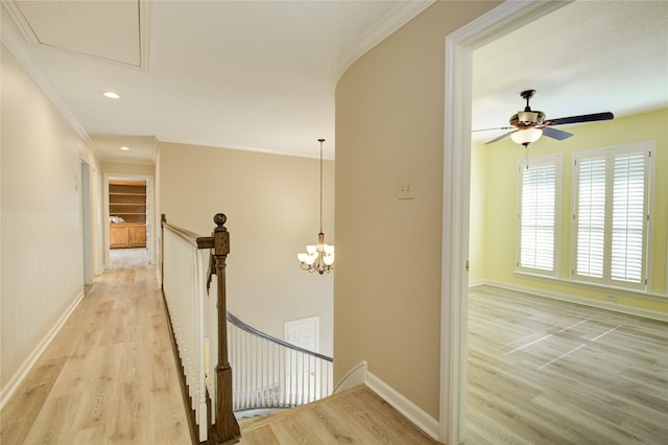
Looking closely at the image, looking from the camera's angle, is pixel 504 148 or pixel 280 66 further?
pixel 504 148

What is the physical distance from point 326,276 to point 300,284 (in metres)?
0.65

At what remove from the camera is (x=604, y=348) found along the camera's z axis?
286 cm

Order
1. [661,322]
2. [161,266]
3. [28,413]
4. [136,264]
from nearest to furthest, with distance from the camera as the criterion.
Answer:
[28,413] → [661,322] → [161,266] → [136,264]

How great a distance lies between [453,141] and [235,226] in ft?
14.4

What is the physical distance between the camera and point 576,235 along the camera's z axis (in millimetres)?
4340

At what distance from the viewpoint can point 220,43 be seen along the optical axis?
7.13ft

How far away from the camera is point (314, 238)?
6.16 meters

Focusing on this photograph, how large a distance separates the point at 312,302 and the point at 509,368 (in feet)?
13.7

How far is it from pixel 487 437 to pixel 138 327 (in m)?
3.20

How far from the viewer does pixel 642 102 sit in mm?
3412

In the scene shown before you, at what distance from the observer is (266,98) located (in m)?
3.16

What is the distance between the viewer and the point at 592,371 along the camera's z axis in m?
2.42

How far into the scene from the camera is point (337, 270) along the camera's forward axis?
259 centimetres

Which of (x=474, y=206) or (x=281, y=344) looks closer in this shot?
(x=281, y=344)

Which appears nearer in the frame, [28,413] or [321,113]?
[28,413]

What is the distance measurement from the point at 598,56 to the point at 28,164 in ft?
15.2

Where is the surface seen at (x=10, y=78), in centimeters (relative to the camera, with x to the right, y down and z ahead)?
(-226, -100, 212)

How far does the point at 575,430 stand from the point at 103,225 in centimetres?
774

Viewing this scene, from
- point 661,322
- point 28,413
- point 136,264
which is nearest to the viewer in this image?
point 28,413

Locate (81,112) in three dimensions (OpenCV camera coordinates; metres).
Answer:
(-2.97, -1.30, 3.57)

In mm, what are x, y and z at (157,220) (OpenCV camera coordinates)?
(-3331, -29, 5711)

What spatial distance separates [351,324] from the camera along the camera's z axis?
2391 mm
